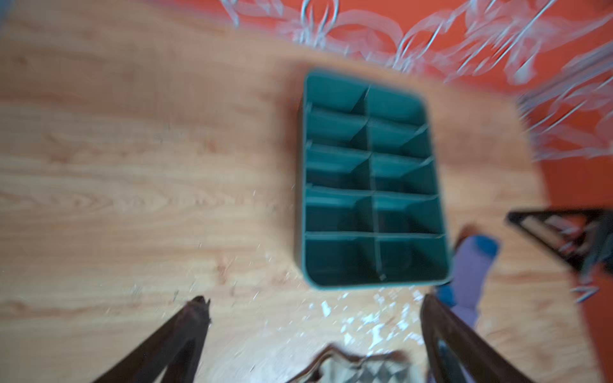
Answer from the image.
<question>Are my finger tips less than 7.6in off from the dark green divided tray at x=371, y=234? (Y/N)</question>
<answer>N.</answer>
